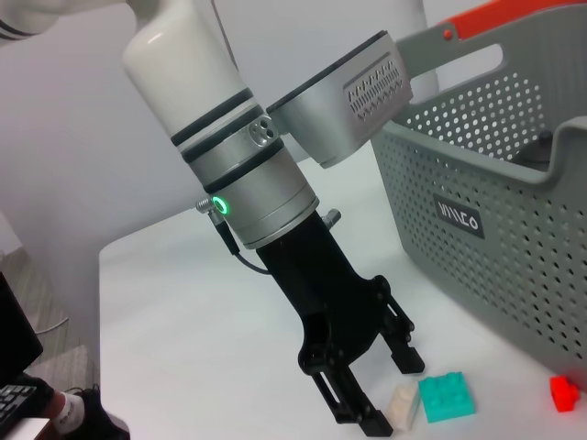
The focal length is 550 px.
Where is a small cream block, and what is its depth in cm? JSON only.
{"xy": [402, 406], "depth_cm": 38.7}
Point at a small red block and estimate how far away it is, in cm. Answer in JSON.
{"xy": [564, 392], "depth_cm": 35.0}
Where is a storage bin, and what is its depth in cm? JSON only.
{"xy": [515, 211], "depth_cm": 32.4}
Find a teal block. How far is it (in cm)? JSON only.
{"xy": [447, 396], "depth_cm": 38.0}
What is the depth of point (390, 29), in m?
0.909
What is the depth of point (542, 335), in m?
0.357
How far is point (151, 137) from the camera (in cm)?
84.5
